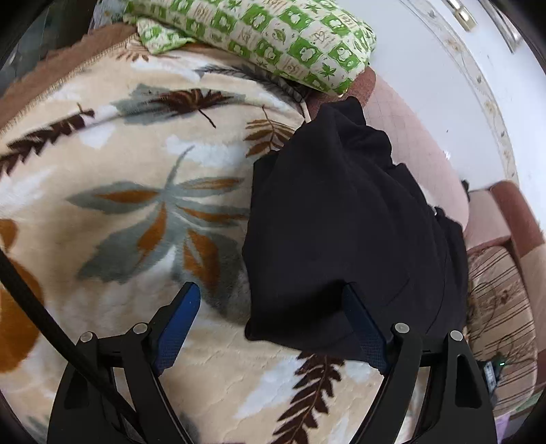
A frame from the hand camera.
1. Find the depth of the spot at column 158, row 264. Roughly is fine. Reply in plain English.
Depth: 5 in.
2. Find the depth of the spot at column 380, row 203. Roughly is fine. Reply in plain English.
Depth: 6 in.
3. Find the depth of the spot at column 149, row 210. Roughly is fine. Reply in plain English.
Depth: 6 in.
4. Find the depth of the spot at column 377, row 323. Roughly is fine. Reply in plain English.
Depth: 3 in.
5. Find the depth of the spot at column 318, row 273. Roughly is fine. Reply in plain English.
Depth: 4 in.
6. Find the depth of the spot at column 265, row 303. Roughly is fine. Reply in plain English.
Depth: 4 in.
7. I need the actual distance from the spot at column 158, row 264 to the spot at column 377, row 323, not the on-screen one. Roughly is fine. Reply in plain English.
I get 5 in.
